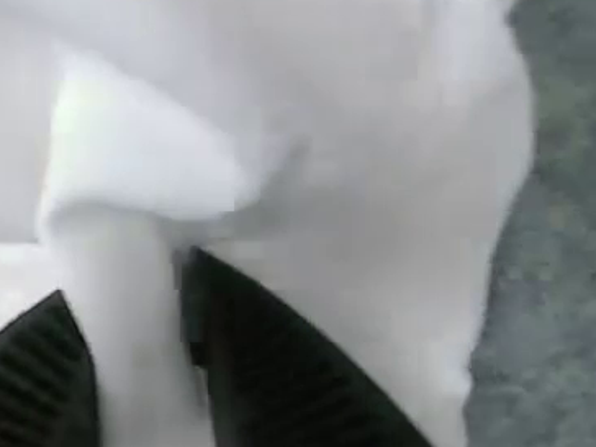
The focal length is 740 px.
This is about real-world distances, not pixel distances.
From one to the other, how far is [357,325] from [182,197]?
0.044 meters

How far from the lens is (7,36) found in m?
0.119

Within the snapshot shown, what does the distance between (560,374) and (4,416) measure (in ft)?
0.437

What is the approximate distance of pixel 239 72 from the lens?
0.123 metres

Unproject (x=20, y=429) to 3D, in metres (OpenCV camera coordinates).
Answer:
(-0.035, 0.026, 0.091)

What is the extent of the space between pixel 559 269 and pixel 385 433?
8.5 cm

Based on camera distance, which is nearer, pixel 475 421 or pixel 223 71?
pixel 223 71

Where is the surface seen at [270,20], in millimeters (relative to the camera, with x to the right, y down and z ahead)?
(-4, -33, 121)

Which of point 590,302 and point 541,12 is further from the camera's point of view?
point 590,302

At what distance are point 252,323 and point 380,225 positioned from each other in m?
0.038

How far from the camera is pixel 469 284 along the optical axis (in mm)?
153

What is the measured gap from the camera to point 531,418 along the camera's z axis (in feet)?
0.626

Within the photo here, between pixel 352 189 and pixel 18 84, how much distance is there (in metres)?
0.062

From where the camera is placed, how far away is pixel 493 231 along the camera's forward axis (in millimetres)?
149

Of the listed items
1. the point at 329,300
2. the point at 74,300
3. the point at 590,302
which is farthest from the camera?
the point at 590,302

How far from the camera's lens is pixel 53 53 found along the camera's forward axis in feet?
0.399

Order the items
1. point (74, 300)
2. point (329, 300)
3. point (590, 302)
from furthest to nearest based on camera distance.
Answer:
1. point (590, 302)
2. point (329, 300)
3. point (74, 300)

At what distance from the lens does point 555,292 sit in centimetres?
17.0

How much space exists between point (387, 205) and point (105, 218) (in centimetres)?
5.2

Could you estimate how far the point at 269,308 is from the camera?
4.73 inches

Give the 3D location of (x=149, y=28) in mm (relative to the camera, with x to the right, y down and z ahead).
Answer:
(-24, -32, 118)

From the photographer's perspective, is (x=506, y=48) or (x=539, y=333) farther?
(x=539, y=333)

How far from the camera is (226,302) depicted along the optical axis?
121 millimetres
